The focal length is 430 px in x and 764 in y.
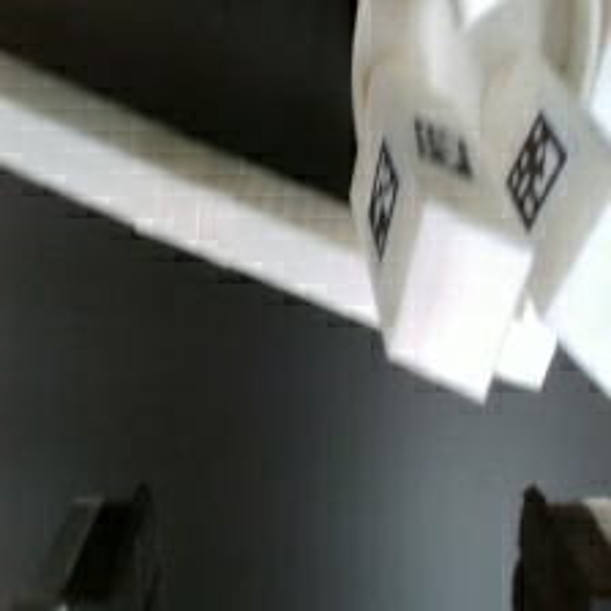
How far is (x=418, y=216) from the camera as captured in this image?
137 mm

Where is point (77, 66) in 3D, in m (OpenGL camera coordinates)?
(-0.129, 0.073, -0.241)

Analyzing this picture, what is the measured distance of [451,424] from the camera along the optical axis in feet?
0.919

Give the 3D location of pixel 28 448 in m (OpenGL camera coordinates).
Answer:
(-0.217, -0.064, -0.334)

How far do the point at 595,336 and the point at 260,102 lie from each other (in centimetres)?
16.6

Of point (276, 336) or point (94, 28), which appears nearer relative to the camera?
point (94, 28)

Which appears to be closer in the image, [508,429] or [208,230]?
[208,230]

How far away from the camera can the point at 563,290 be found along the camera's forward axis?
5.77 inches

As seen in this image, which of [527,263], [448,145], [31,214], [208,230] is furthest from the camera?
[31,214]

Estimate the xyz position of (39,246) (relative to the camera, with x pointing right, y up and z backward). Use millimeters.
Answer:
(-175, 20, -279)

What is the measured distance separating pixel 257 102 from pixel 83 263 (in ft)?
0.440

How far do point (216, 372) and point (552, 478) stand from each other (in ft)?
0.736

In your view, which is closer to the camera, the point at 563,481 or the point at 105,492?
the point at 563,481

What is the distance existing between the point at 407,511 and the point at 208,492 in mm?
146

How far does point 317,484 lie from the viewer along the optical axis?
1.012 ft

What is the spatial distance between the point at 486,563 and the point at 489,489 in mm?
40

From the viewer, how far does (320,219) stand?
0.755 ft

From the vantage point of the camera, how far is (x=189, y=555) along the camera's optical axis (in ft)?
1.135

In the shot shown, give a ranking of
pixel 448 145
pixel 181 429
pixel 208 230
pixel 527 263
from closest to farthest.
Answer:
pixel 527 263 → pixel 448 145 → pixel 208 230 → pixel 181 429

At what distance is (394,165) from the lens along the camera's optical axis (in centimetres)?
15.8

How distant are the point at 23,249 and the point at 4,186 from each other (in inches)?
0.98

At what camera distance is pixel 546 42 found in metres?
0.199

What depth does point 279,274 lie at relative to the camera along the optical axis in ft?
0.747
